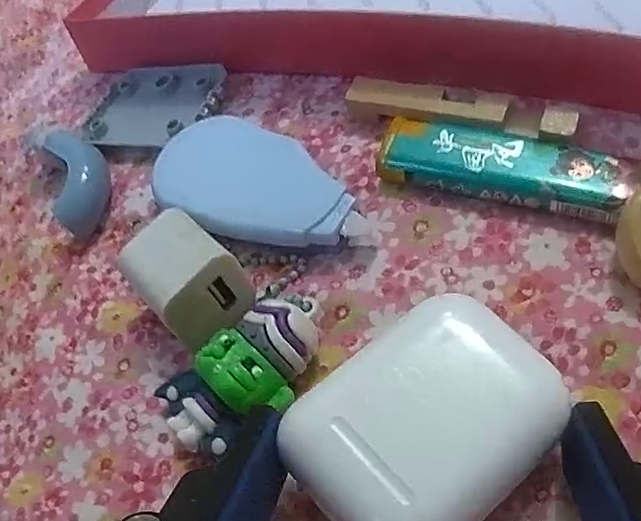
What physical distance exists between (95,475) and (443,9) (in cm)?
21.2

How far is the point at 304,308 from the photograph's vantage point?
0.148 m

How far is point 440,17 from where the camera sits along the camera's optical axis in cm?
16.4

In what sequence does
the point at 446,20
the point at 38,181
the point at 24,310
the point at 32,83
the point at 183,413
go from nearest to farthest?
1. the point at 183,413
2. the point at 446,20
3. the point at 24,310
4. the point at 38,181
5. the point at 32,83

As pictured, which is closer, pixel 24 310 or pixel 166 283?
pixel 166 283

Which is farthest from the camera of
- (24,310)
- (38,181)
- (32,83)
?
(32,83)

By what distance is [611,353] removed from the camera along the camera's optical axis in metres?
0.127

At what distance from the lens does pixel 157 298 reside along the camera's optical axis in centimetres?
14.4

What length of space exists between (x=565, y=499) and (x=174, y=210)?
5.01 inches

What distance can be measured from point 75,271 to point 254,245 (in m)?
0.068

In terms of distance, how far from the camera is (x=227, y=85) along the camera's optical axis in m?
0.225

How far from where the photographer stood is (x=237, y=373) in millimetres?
134

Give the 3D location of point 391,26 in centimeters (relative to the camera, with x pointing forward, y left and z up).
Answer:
(17.5, -2.1, 7.6)

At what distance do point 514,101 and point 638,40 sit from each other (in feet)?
0.147

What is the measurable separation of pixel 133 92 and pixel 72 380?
0.423 feet

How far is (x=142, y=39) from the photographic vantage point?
9.04 inches

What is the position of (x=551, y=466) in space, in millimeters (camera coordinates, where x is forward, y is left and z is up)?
(117, -51, -47)

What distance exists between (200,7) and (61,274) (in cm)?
15.8

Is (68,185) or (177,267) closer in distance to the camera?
(177,267)

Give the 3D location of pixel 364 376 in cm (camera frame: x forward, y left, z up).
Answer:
(11.1, -0.8, -2.3)

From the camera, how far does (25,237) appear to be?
0.211 m

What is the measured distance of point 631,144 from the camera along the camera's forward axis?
0.159m
